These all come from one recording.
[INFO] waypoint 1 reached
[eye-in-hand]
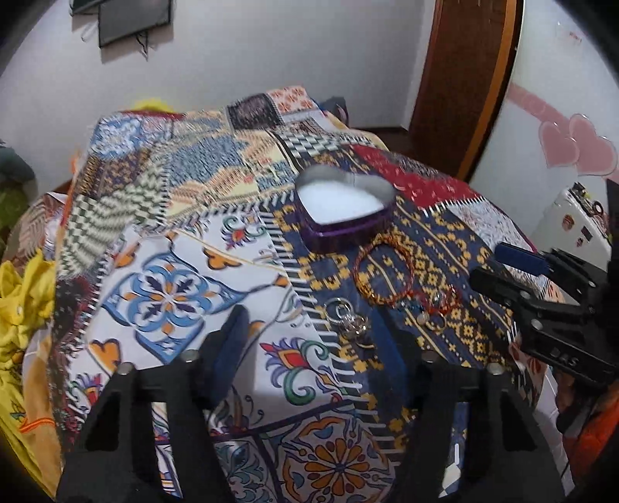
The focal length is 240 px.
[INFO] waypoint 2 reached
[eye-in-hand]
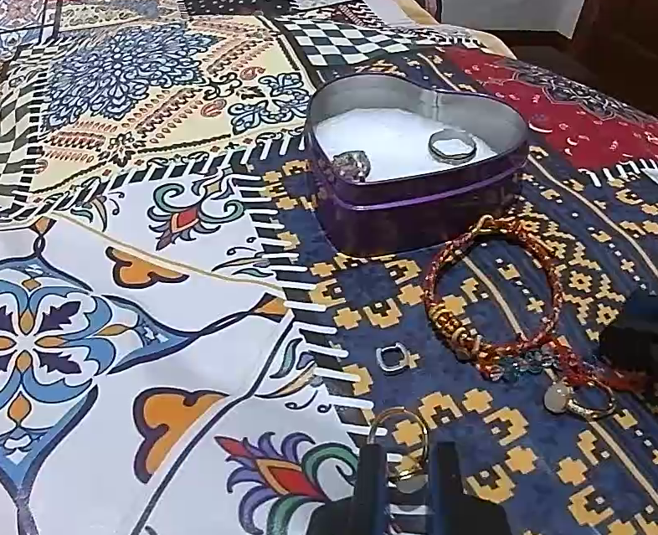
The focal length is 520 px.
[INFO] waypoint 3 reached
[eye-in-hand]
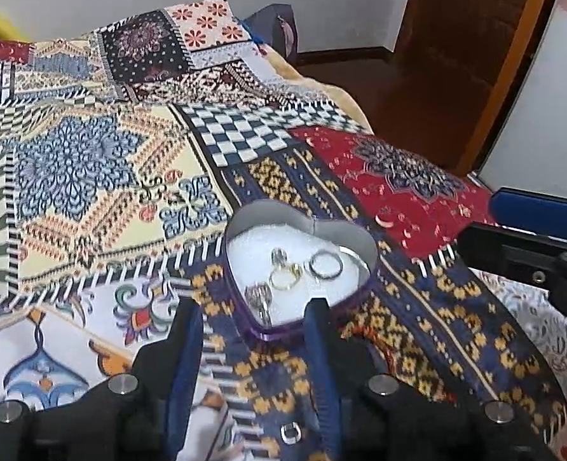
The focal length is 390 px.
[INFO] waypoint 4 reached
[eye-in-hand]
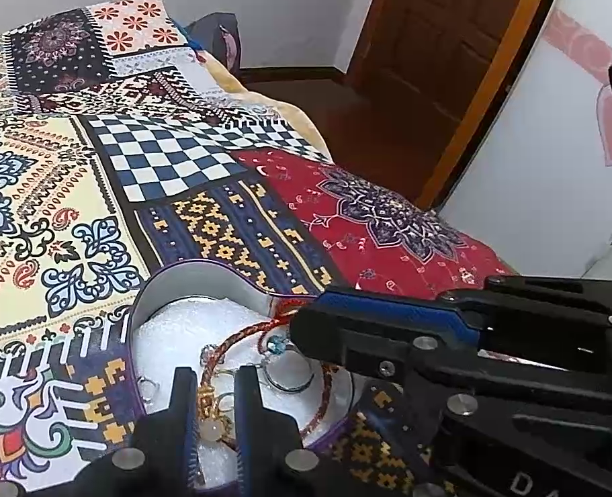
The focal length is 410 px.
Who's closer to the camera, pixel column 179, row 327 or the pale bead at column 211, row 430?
Of the two, pixel column 179, row 327 and the pale bead at column 211, row 430, the one nearest the camera is the pale bead at column 211, row 430.
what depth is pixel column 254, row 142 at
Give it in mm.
Relative to the camera, pixel column 254, row 142 sits at a depth of 341 mm.
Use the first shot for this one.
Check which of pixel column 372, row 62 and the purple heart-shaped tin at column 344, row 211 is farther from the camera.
Given pixel column 372, row 62 and the purple heart-shaped tin at column 344, row 211, the farther one from the lens is pixel column 372, row 62.
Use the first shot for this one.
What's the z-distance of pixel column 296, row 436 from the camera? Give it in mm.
Pixel column 296, row 436 sits 94 mm from the camera.
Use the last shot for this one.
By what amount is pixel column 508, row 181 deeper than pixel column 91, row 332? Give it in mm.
The additional distance from the camera to pixel column 508, row 181, beyond pixel column 91, row 332, is 897 mm.
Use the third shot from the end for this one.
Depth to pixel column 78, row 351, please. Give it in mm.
Along the camera's viewing axis, pixel column 78, row 351 is 149 mm out.
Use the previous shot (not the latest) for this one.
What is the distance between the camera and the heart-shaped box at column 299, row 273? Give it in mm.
Looking through the camera, the heart-shaped box at column 299, row 273 is about 244 mm away.
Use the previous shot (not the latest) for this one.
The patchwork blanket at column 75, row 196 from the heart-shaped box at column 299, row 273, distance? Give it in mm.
A string stretched from the patchwork blanket at column 75, row 196 to the heart-shaped box at column 299, row 273 would measure 186 mm.
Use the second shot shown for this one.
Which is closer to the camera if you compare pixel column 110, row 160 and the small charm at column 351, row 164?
Of pixel column 110, row 160 and the small charm at column 351, row 164, the camera is closer to the small charm at column 351, row 164.
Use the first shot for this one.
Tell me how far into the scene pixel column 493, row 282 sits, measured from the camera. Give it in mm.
Pixel column 493, row 282 appears at a camera distance of 133 mm.
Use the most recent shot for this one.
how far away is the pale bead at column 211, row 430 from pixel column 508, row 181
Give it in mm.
The pale bead at column 211, row 430 lies at a distance from pixel column 508, row 181 of about 1146 mm.
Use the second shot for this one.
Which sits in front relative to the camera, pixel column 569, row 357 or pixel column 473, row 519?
Of pixel column 569, row 357 and pixel column 473, row 519, the one in front from the camera's view is pixel column 473, row 519.
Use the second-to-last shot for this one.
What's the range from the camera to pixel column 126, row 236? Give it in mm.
Along the camera's viewing axis, pixel column 126, row 236 is 268 mm out.
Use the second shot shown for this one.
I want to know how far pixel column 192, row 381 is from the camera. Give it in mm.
From the look of it, pixel column 192, row 381 is 150 mm from the camera.
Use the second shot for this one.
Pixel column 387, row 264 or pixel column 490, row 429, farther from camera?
Between pixel column 387, row 264 and pixel column 490, row 429, the more distant from the lens is pixel column 387, row 264.
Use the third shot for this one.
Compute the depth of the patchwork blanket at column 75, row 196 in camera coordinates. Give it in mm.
The camera sees the patchwork blanket at column 75, row 196 at a depth of 278 mm.
